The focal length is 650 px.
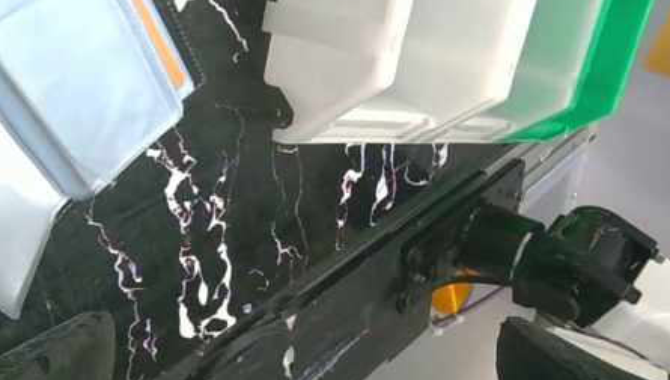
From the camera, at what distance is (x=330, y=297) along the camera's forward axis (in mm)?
462

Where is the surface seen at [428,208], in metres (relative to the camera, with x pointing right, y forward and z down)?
(0.076, 0.537, 0.016)

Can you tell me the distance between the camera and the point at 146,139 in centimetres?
27.5

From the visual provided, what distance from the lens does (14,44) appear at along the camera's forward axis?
22.1cm

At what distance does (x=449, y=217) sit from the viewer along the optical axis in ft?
1.83

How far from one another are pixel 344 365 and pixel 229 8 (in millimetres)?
304

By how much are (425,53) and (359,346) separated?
0.24 m

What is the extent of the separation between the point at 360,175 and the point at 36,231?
23.7 centimetres

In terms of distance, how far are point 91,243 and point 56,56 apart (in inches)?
3.51

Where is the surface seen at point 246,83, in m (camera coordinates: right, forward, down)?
(-0.045, 0.331, -0.053)

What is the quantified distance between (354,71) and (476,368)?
0.57 meters

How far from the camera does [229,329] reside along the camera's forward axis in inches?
15.13

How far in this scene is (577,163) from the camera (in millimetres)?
802

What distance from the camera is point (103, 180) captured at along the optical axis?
26.6 centimetres

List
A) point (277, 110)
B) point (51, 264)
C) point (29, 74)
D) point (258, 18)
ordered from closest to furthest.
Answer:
point (29, 74)
point (51, 264)
point (258, 18)
point (277, 110)

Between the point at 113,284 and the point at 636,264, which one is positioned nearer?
the point at 113,284

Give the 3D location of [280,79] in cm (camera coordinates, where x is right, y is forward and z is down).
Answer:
(-2.7, 33.0, -5.4)

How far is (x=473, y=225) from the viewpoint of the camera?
0.57 metres

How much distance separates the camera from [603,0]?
0.45m

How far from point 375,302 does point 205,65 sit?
27.1 centimetres

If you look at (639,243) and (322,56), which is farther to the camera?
(639,243)

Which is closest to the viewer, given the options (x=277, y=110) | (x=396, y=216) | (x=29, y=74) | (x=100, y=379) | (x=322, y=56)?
(x=100, y=379)

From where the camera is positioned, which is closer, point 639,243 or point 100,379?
point 100,379
